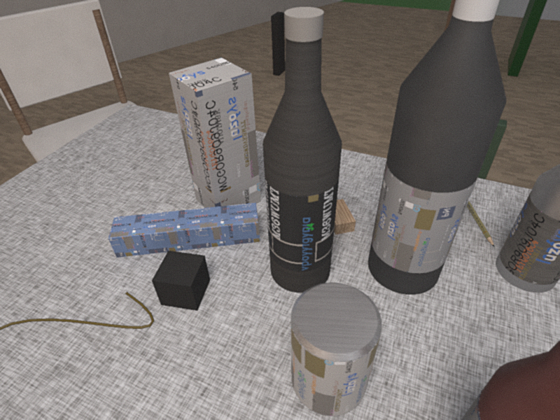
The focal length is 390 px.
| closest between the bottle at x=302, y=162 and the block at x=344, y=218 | the bottle |
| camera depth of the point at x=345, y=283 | 479 mm |
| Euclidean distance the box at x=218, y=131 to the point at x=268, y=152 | 144 mm |
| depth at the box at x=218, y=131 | 481 mm |
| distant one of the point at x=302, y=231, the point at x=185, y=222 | the point at x=185, y=222 |
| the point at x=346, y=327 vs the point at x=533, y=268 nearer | the point at x=346, y=327 |
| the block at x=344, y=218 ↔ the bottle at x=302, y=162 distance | 211 mm |
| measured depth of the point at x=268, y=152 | 360 mm |
